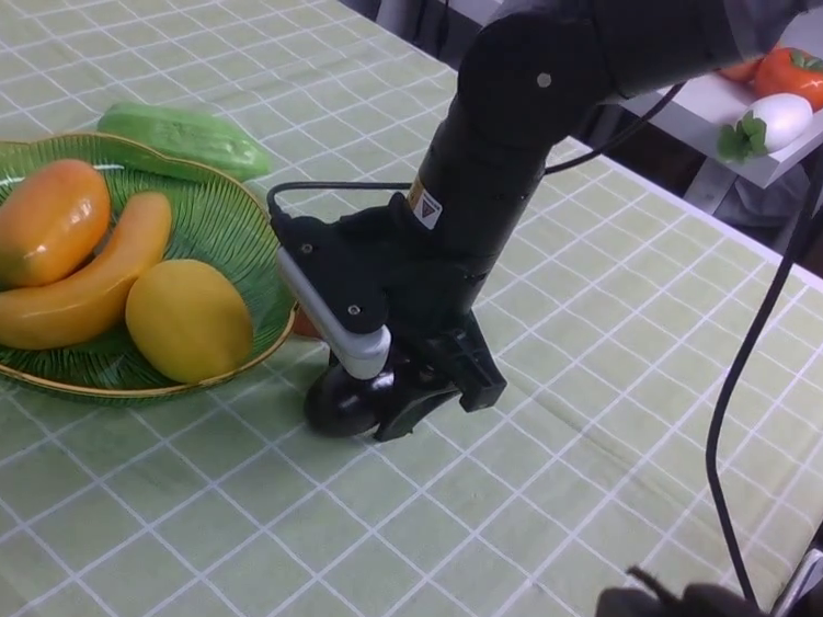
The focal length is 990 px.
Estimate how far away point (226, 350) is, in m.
0.552
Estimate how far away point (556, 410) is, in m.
0.683
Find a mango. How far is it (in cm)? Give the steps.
Position in the image: (185, 308)
Opposite edges: (160, 263), (216, 377)
Apparent size = √((216 − 160)² + (377 − 263)²) = 127 px
True size ≈ 7.2 cm
Depth = focal length × true size ÷ apparent size = 990 × 7.2 ÷ 127 = 56.1 cm
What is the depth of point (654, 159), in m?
1.122
